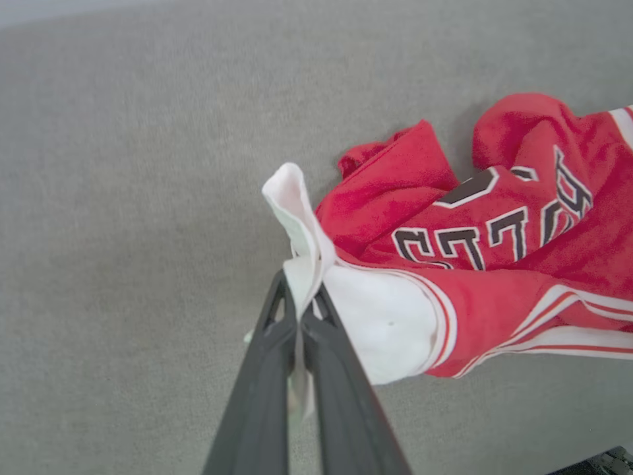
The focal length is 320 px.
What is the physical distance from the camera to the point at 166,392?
0.23 m

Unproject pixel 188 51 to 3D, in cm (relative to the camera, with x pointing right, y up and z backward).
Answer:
(-12.4, 18.1, -30.2)

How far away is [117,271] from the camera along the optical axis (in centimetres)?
24.7

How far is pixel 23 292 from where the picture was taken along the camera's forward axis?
0.790 feet

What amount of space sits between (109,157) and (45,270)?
0.350 ft

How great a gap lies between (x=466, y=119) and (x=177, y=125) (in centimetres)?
26.7

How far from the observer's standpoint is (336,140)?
0.29m

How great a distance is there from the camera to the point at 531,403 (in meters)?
0.27

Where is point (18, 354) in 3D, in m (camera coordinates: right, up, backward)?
(-0.230, -0.091, -0.231)

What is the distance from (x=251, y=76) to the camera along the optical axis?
0.30 meters

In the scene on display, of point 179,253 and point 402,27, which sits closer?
point 179,253

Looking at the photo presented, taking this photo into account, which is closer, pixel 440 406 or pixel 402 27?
pixel 440 406

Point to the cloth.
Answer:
(301,257)

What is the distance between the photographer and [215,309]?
0.813 ft

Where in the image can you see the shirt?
[539,264]

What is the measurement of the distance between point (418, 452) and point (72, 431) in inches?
10.34

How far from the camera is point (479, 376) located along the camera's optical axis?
26.6 centimetres

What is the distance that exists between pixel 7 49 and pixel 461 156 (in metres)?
0.47
